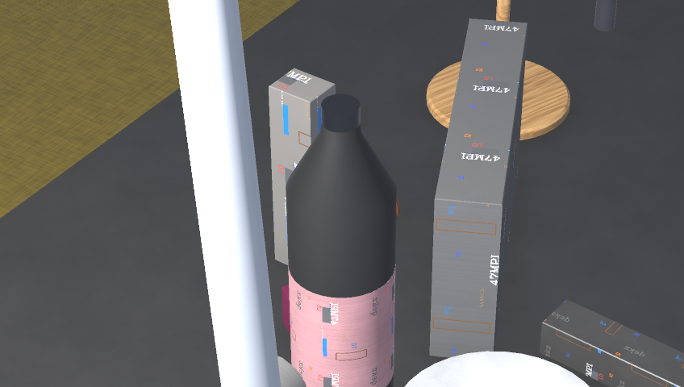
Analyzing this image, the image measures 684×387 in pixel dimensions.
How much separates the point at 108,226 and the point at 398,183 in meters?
0.299

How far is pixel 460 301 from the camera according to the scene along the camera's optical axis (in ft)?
4.836

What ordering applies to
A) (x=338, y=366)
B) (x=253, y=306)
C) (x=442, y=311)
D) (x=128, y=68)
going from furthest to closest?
(x=128, y=68) > (x=442, y=311) > (x=338, y=366) > (x=253, y=306)

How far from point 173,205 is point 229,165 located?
1.846ft

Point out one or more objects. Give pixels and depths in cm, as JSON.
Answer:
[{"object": "bottle", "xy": [342, 255], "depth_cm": 131.8}]

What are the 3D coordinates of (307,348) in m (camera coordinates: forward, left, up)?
(1.389, 0.028, -0.128)

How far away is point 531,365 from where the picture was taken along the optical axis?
1.486m

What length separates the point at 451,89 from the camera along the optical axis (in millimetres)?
1849

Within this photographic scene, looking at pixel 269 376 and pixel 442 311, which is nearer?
pixel 269 376

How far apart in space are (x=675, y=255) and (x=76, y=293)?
578 mm

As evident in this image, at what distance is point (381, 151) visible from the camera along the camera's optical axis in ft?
5.834

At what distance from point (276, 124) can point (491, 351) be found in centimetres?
28.3

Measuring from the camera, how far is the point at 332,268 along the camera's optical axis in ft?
4.351

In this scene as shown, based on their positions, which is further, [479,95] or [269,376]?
[479,95]

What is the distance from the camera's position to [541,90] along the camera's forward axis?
1.847 meters

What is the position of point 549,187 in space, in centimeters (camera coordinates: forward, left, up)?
(172.5, -21.3, 0.6)

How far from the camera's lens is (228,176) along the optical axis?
3.789ft

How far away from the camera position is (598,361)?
1.476 metres
